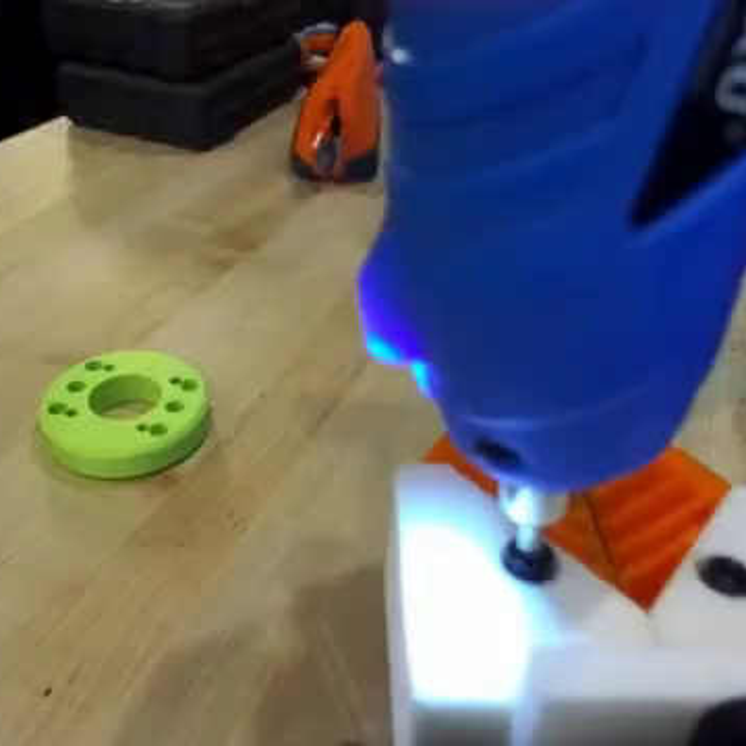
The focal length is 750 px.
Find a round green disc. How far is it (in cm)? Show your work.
Location: (125, 411)
Edge pixels: (40, 414), (208, 414)
Size in pixels = 208 − 40 = 168 px
Real size ≈ 8.6 cm
Distance = focal length × real size ÷ size in pixels = 750 × 8.6 ÷ 168 = 38.4 cm
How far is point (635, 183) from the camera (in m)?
0.093
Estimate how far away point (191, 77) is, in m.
0.703
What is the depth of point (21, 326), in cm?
48.5
